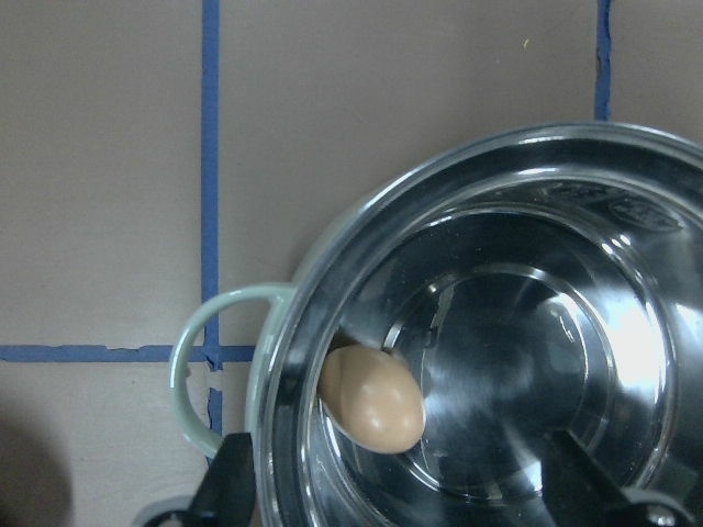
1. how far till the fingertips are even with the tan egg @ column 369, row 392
about 3.0 inches
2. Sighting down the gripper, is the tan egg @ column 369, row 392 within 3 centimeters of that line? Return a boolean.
true
